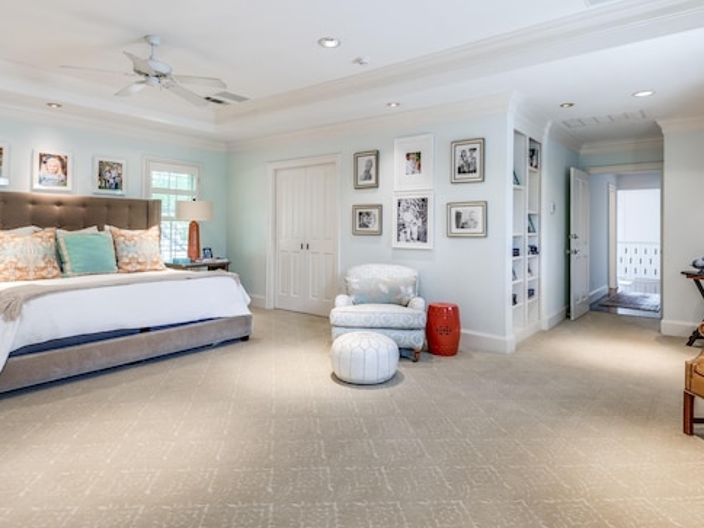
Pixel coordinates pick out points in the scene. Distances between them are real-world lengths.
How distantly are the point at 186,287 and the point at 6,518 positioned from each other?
2.64 metres

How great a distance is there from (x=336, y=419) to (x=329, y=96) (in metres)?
3.41

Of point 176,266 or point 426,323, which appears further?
point 176,266

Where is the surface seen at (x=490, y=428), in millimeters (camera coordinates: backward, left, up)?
(-2866, -839, -991)

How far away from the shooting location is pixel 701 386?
8.65 ft

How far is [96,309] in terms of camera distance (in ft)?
12.4

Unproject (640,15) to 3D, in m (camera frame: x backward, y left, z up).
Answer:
(-3.13, -1.93, 1.66)

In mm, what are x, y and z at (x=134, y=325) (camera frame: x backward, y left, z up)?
(-4022, 1827, -513)

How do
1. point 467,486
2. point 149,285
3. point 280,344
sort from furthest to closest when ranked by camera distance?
point 280,344
point 149,285
point 467,486

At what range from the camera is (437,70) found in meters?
4.22

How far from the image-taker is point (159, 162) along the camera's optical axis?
6.46m

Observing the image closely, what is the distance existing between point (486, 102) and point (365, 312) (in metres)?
2.34

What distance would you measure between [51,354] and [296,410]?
1881mm

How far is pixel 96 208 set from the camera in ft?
18.7

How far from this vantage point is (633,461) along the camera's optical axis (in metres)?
2.45

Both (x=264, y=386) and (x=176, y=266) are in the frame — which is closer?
(x=264, y=386)

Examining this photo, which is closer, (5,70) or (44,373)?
(44,373)

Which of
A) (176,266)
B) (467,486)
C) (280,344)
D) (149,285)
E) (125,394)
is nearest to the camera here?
(467,486)

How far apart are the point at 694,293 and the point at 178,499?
5761 mm

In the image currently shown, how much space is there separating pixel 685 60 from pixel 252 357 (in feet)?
14.1

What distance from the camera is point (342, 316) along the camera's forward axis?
14.5 ft

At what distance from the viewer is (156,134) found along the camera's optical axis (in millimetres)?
6330

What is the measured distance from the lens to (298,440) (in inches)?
107
